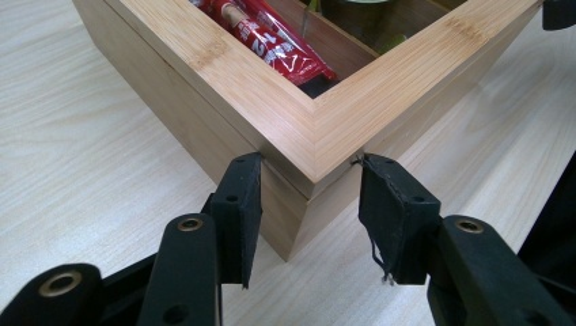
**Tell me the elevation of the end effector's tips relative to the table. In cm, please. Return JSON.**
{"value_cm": 6.2}

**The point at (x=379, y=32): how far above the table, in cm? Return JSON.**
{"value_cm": 5.0}

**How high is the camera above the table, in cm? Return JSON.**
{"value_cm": 16.0}

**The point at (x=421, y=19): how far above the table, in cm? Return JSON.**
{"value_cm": 6.5}

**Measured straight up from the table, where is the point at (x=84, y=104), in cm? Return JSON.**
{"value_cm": 0.0}

